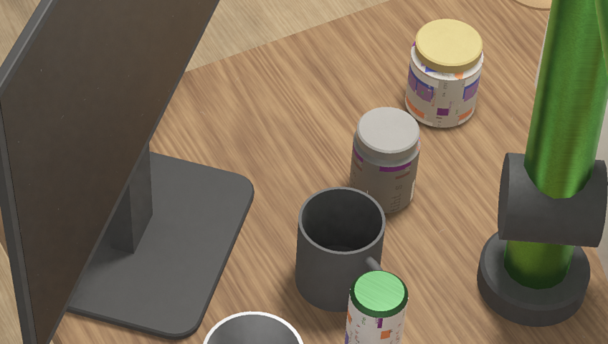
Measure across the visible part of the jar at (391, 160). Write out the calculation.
True span ≈ 6.7 cm
Endpoints: (352, 155), (417, 164)
Apparent span = √((417 − 352)² + (164 − 155)²) = 66 px
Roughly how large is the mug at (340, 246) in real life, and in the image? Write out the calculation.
True span ≈ 12.5 cm
Endpoints: (336, 312), (344, 187)
Apparent span = √((344 − 336)² + (312 − 187)²) = 125 px
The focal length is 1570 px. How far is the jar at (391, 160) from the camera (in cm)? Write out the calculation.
Depth = focal length × true span / apparent span = 1570 × 6.7 / 66 = 159.4 cm
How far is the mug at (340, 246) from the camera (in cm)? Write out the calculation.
Depth = focal length × true span / apparent span = 1570 × 12.5 / 125 = 157.0 cm
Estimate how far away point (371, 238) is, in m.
1.58
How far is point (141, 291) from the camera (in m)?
1.56
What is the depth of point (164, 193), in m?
1.64
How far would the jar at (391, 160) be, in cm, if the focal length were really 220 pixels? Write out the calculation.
Depth = focal length × true span / apparent span = 220 × 6.7 / 66 = 22.3 cm
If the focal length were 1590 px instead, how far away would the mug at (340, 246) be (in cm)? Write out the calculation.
Depth = focal length × true span / apparent span = 1590 × 12.5 / 125 = 159.0 cm
